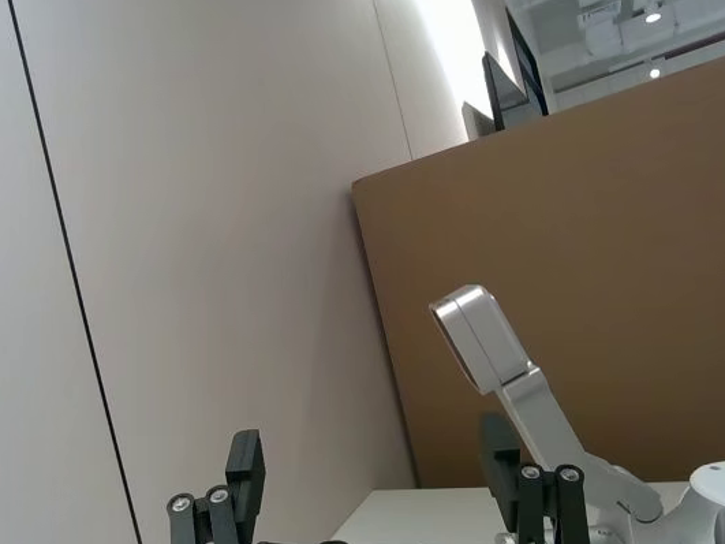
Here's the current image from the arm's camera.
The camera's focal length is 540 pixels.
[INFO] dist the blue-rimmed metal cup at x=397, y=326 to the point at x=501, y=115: Not in frame.
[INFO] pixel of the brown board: x=591, y=254
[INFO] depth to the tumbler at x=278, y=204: Tumbler not found.
